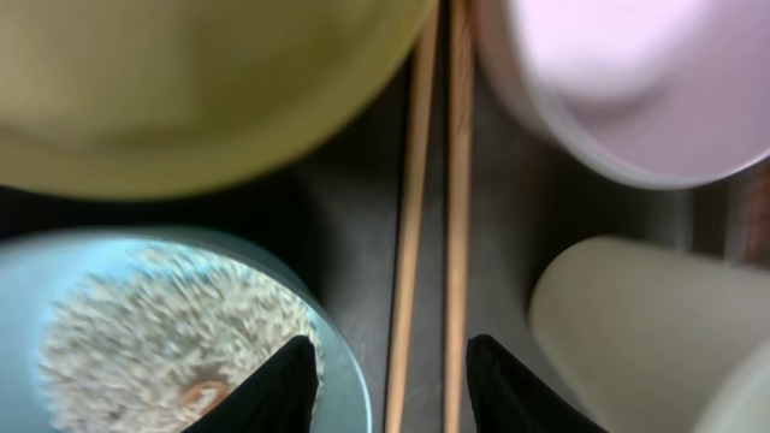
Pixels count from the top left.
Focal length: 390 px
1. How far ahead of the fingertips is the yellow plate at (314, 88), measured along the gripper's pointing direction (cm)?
5.9 cm.
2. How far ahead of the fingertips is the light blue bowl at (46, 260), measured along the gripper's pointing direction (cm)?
2.8 cm.
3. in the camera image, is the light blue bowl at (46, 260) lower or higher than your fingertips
Higher.
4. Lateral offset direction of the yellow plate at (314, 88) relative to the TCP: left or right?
Left.
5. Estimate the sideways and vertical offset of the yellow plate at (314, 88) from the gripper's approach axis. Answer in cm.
Left by 2.3 cm, then up by 5.4 cm.
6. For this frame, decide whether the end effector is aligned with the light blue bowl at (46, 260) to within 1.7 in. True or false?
False.
